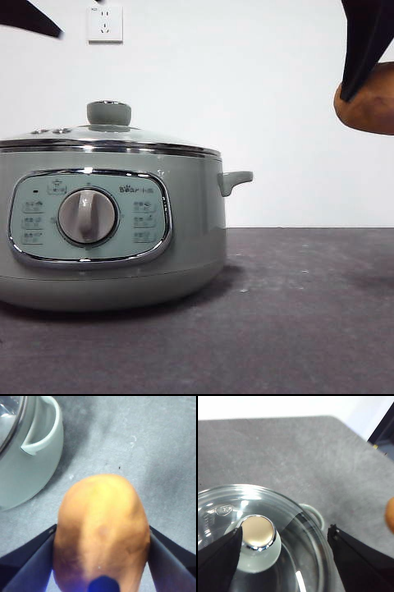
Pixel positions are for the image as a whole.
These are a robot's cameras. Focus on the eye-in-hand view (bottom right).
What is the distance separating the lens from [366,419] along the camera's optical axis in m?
1.338

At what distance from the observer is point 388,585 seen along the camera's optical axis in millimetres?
71

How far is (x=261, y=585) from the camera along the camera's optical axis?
0.301 meters

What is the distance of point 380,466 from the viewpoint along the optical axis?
831 mm

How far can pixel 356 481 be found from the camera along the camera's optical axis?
0.691 m

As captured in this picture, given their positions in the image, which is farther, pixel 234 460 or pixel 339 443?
pixel 339 443

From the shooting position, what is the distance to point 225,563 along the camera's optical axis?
0.322 feet

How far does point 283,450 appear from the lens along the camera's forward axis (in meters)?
0.666

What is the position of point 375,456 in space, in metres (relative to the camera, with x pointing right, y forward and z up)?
(0.363, 0.875, 0.171)

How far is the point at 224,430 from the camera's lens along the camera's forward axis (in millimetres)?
628

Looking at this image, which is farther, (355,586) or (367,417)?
(367,417)

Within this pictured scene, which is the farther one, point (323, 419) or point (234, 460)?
point (323, 419)

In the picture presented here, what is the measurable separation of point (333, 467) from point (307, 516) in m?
0.419

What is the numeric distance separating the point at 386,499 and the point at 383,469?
18.9 centimetres

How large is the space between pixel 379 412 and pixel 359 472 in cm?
88.0

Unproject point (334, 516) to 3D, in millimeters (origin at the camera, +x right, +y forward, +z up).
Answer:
(108, 532, -64)

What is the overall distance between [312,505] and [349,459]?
344 mm
